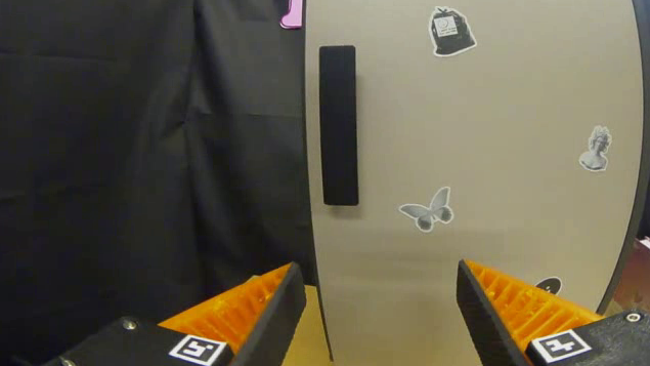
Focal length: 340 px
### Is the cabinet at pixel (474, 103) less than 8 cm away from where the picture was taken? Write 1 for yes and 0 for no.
0

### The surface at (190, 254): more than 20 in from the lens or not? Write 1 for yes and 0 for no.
1

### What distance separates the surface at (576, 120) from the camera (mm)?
173 mm

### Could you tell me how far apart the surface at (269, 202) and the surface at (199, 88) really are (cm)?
46.9 cm

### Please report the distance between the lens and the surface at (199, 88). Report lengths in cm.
99.1 cm

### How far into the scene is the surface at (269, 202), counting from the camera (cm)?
95.9 cm

